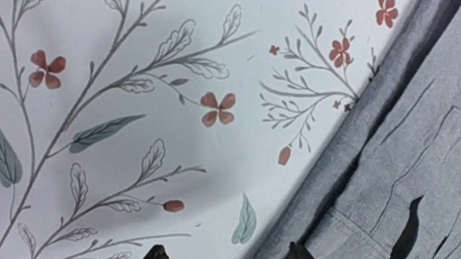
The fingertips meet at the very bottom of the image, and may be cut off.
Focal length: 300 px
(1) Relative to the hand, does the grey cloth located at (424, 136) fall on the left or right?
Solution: right
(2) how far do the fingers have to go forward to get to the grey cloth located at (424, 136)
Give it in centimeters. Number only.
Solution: 5.8
